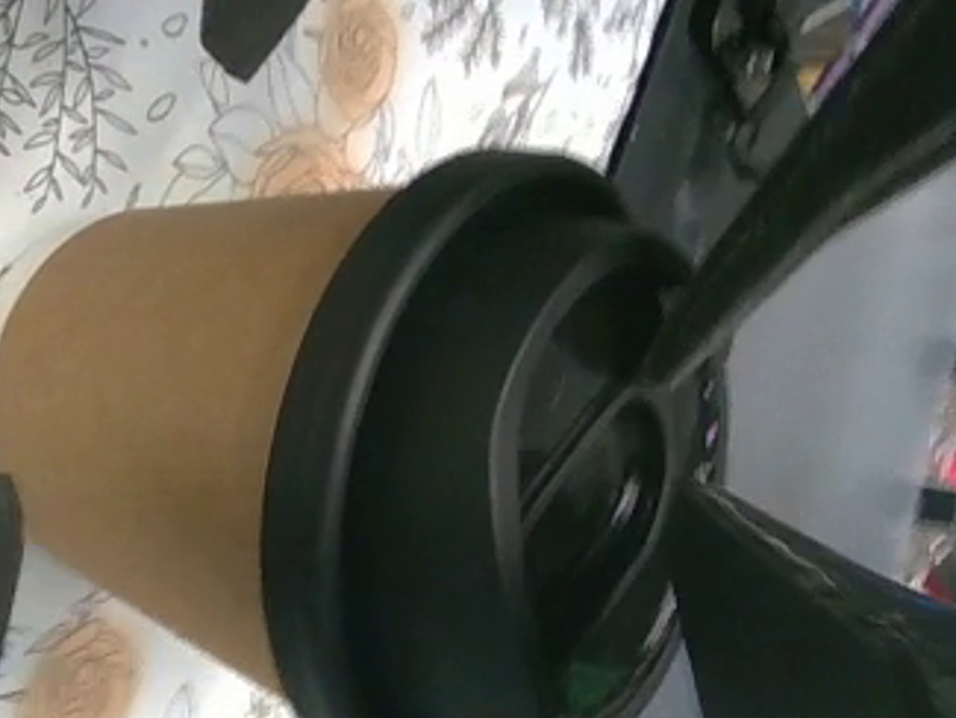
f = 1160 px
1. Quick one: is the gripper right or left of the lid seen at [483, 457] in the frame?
Left.
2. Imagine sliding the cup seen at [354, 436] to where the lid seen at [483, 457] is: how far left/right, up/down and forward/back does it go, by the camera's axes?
Right: 1.4 cm, down: 0.2 cm, back: 0.4 cm.
